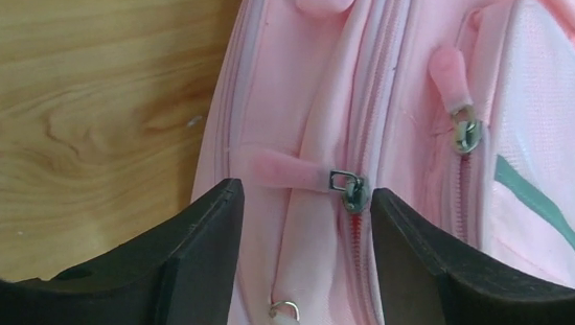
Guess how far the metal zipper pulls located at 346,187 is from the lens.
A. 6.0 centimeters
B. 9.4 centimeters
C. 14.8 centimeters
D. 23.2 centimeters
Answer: C
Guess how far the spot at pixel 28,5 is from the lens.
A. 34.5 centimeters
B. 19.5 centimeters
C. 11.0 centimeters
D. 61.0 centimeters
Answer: B
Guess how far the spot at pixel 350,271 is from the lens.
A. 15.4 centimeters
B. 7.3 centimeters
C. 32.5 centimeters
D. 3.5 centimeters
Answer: A
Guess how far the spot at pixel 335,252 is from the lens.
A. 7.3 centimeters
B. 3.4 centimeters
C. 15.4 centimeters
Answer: C
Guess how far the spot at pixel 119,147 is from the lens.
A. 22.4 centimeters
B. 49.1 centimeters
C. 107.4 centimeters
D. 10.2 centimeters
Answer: A
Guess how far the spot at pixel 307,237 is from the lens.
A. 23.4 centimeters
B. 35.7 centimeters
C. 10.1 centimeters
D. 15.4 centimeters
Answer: D
